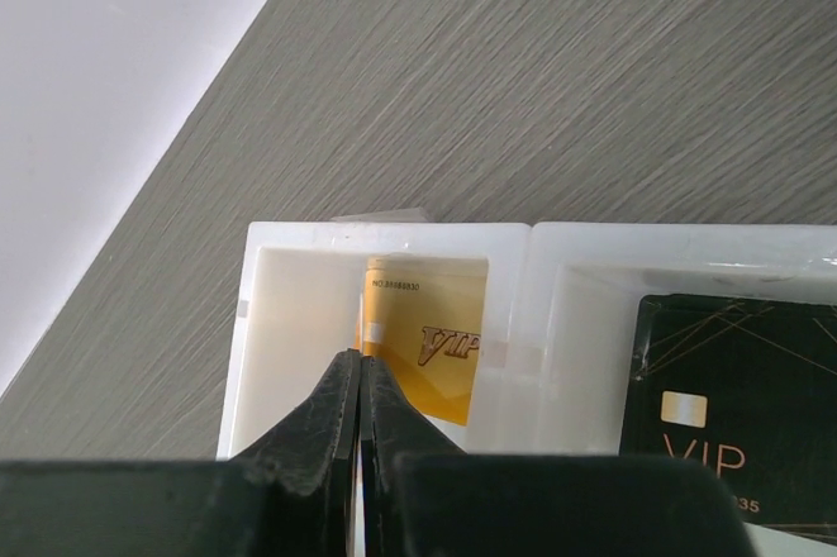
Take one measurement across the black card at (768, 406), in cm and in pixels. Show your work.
True size: about 5.6 cm
Opposite edges: (758, 523), (778, 303)
Apparent size = sqrt((778 - 758)^2 + (523 - 303)^2) = 221 px
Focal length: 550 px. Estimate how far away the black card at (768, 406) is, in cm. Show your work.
Distance = focal length * true size / apparent size = 550 * 5.6 / 221 = 13.9 cm
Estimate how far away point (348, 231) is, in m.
0.184
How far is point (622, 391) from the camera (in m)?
0.167
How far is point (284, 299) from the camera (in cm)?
22.3
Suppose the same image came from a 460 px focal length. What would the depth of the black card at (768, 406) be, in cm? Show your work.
Distance = focal length * true size / apparent size = 460 * 5.6 / 221 = 11.7 cm
